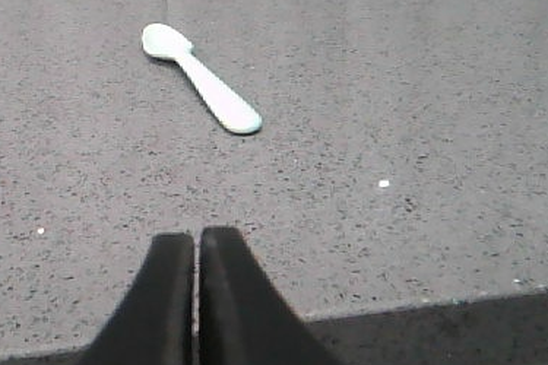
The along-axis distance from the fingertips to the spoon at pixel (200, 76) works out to 31 cm.
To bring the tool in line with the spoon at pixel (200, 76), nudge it right.
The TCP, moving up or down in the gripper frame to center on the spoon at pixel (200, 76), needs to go 8 cm down.
